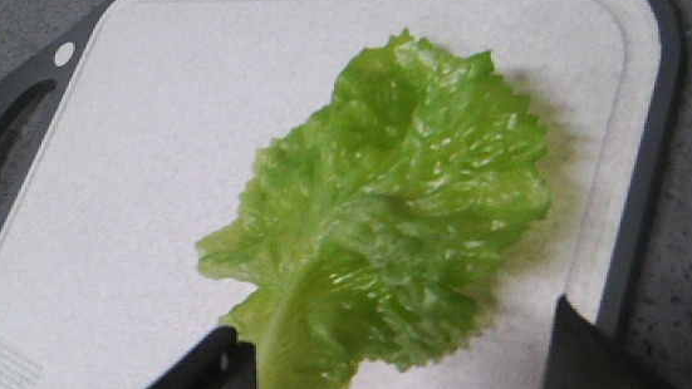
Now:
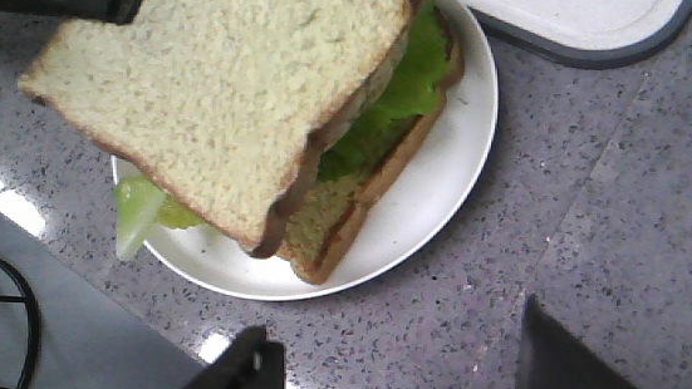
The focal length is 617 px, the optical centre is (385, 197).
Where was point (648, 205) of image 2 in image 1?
out of view
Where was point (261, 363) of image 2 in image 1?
on the gripper
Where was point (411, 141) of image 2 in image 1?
out of view
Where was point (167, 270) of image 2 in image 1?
out of view
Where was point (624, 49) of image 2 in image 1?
out of view
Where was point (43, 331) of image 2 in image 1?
out of view
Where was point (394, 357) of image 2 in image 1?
out of view
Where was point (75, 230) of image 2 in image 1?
out of view
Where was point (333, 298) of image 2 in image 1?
out of view
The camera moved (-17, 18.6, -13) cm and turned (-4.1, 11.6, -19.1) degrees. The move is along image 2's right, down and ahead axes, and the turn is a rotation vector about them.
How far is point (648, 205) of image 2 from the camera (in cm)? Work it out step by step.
Match in image 1: out of view, so can't triangulate
Depth by eye ≈ 26.2 cm
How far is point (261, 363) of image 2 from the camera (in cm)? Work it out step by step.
Match in image 1: it moves with the camera, so can't triangulate
Depth by eye ≈ 9.9 cm
